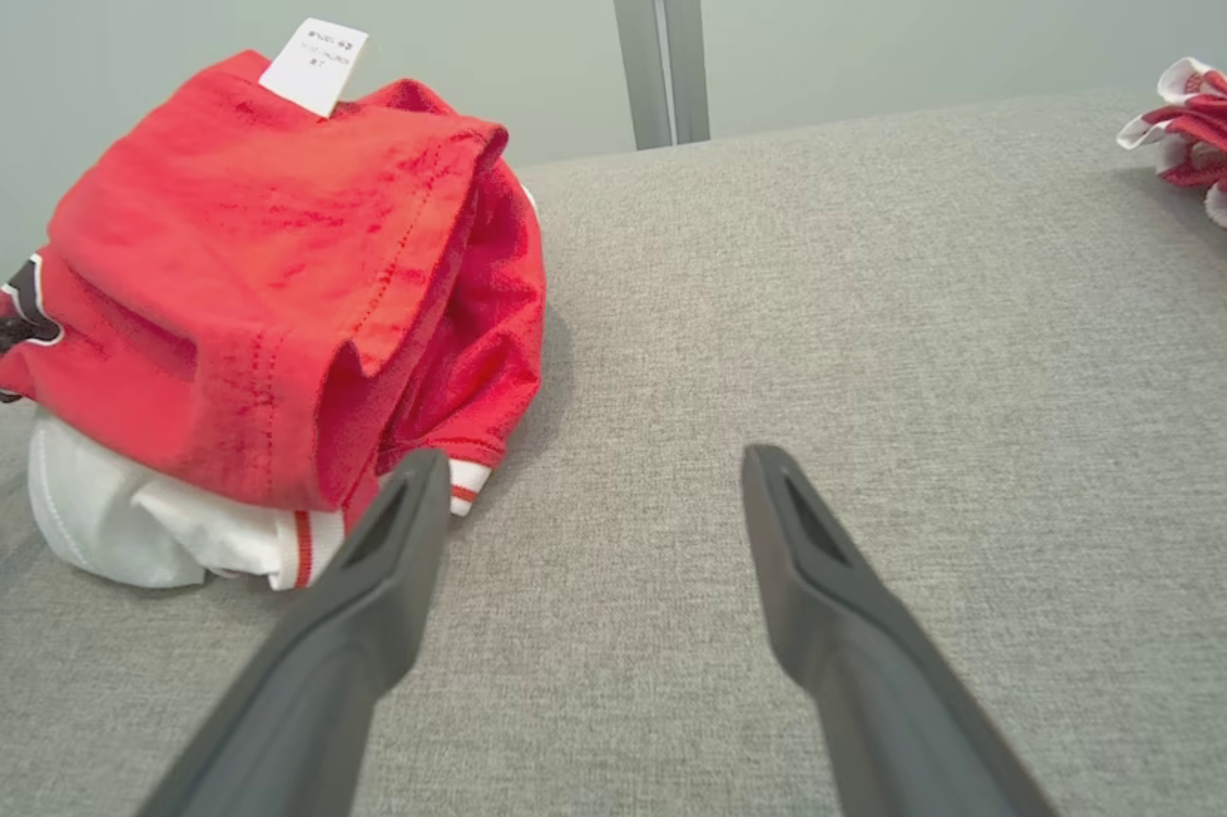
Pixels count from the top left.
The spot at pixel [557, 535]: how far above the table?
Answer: 0.0 centimeters
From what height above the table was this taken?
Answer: 17.4 centimeters
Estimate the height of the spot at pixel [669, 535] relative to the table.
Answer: 0.0 centimeters
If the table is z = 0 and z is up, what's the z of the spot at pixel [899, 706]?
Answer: 10.0 centimeters
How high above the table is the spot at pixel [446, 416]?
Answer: 2.4 centimeters
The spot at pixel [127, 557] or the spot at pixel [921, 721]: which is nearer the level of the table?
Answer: the spot at pixel [127, 557]
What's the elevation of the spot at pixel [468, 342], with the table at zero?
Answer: 3.6 centimeters
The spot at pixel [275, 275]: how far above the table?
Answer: 7.3 centimeters
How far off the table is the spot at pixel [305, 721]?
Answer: 11.2 centimeters
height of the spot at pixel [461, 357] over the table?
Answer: 3.4 centimeters
